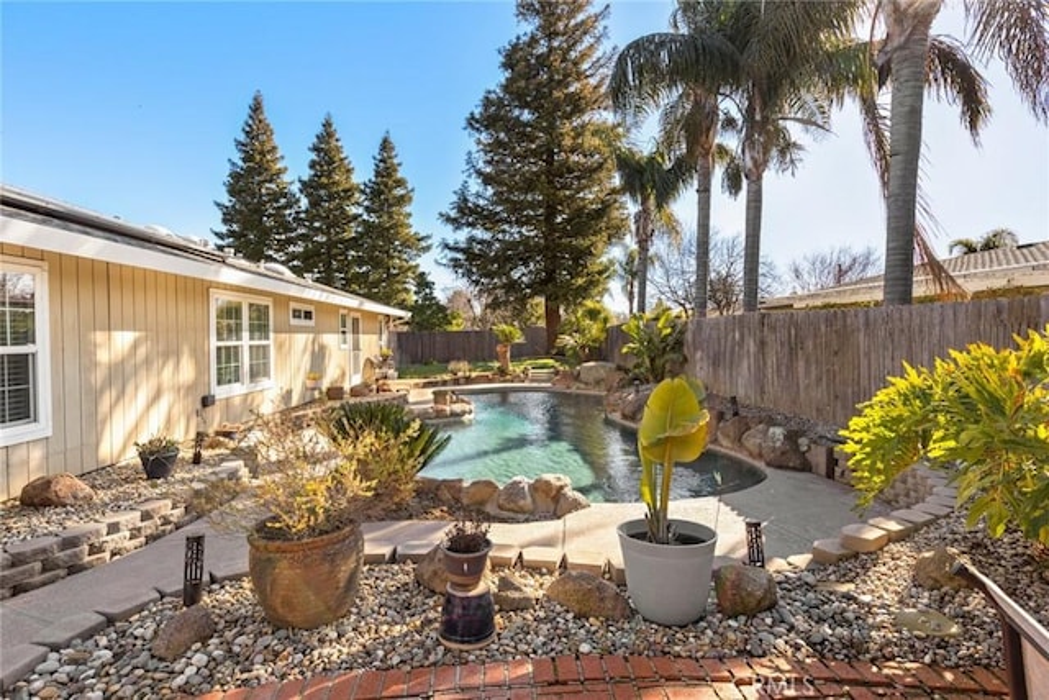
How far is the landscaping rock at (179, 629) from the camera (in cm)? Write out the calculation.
Opposite edges: (151, 652), (211, 613)
Real size ≈ 36.1 cm
Size in pixels = √((211 − 151)² + (652 − 613)²) = 72 px
Focal length ≈ 510 px
Depth = focal length × real size ÷ size in pixels = 510 × 36.1 ÷ 72 = 255.7 cm
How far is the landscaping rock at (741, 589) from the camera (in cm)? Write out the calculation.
Opposite edges: (714, 589), (777, 589)
Real size ≈ 34.5 cm
Size in pixels = 777 − 714 = 63 px
Depth = focal length × real size ÷ size in pixels = 510 × 34.5 ÷ 63 = 279.3 cm
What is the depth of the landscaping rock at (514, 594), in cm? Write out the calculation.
Opposite edges: (493, 596), (535, 596)
Real size ≈ 23.8 cm
Size in pixels = 535 − 493 = 42 px
Depth = focal length × real size ÷ size in pixels = 510 × 23.8 ÷ 42 = 289.0 cm
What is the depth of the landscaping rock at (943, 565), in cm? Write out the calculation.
Opposite edges: (914, 579), (965, 579)
Real size ≈ 29.6 cm
Size in pixels = 965 − 914 = 51 px
Depth = focal length × real size ÷ size in pixels = 510 × 29.6 ÷ 51 = 296.0 cm
